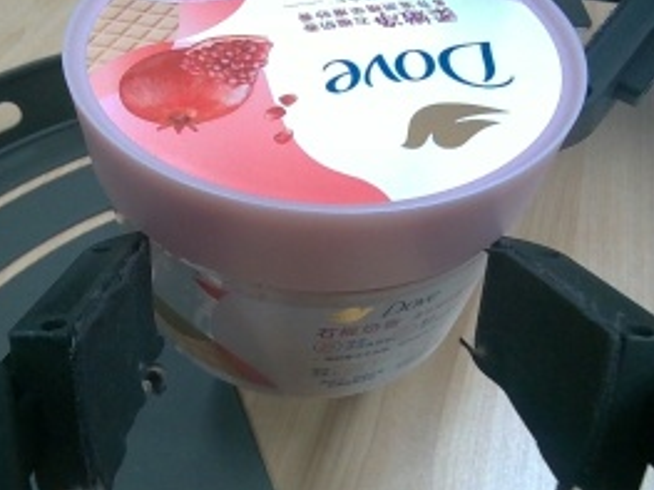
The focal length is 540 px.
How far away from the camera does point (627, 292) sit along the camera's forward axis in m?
0.218

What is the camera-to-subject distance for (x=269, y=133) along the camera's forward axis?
0.250 ft

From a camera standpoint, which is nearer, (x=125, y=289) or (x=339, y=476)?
(x=125, y=289)

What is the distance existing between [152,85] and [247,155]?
2.1 centimetres

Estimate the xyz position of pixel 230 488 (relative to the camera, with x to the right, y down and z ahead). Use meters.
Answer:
(-0.031, 0.076, 0.165)

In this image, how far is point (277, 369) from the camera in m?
0.100

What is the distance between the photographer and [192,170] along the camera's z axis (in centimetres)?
7.2

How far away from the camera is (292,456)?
0.174 metres

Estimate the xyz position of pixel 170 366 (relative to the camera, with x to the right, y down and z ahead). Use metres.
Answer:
(-0.057, 0.044, 0.189)

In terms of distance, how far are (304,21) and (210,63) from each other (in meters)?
0.019

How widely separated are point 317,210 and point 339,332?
2.8 cm

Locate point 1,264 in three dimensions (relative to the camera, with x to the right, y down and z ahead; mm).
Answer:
(-137, 8, 212)

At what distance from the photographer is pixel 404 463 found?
0.174m

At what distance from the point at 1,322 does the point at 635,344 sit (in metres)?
0.209

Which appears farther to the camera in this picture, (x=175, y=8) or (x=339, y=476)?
(x=339, y=476)

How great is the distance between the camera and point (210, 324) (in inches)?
3.69

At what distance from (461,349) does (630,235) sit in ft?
0.308

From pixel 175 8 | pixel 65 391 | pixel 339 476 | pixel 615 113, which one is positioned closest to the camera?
pixel 65 391

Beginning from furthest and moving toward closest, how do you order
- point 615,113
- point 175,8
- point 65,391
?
point 615,113 → point 175,8 → point 65,391

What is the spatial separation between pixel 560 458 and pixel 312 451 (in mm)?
112

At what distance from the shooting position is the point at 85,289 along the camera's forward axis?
0.072m

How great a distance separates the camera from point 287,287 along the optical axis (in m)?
0.079
